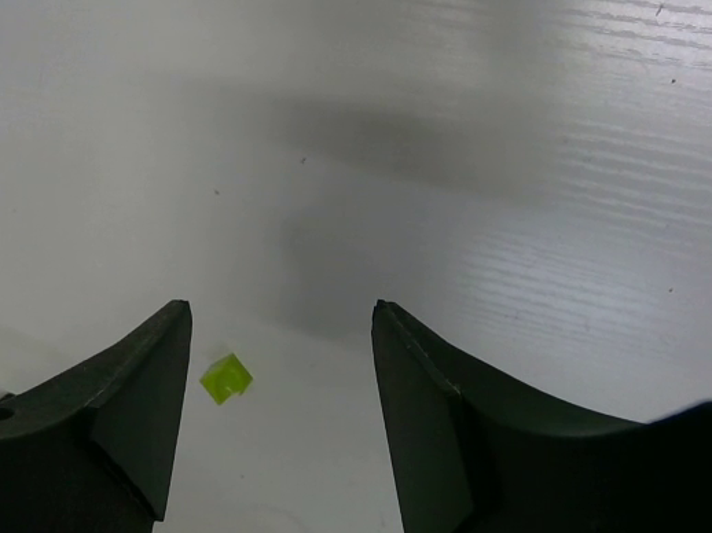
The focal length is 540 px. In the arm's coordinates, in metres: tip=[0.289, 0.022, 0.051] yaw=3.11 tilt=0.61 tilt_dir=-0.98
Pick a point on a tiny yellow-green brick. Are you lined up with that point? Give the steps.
Tiny yellow-green brick: pixel (227, 378)
Where the gripper would land if it went straight down: (348, 231)
Error right in the image ≈ -0.052 m
Error up in the image ≈ -0.077 m
Image right, in the arm's axes = (cos(yaw), sin(yaw)) = (cos(3.11), sin(3.11)) = (-1.000, 0.032)
Image up, in the arm's axes = (-sin(yaw), cos(yaw)) = (-0.032, -1.000)
Move = error right × image right + error up × image up = -0.052 × (-1.000, 0.032) + (-0.077) × (-0.032, -1.000) = (0.054, 0.075) m
Target = tip + move = (0.289, 0.022) + (0.054, 0.075) = (0.343, 0.097) m
Distance to move = √(0.054² + 0.075²) = 0.092 m
Lined up (within 0.02 m)? 0.092 ≥ 0.02, so no
